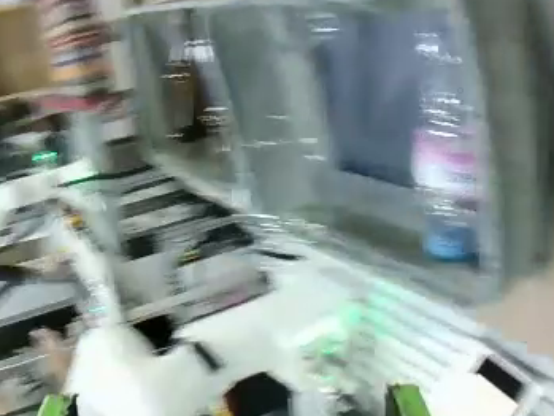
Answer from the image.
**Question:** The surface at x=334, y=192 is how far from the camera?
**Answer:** 56.8cm

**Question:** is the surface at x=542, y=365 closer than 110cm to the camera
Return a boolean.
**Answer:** True

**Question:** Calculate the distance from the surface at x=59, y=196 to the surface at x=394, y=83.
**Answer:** 195.7cm

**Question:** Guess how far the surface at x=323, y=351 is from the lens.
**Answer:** 87.6cm

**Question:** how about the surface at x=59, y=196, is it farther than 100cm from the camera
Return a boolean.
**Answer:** True

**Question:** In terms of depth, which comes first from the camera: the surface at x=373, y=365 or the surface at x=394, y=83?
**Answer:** The surface at x=394, y=83

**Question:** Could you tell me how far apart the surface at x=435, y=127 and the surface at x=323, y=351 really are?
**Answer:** 56.6cm

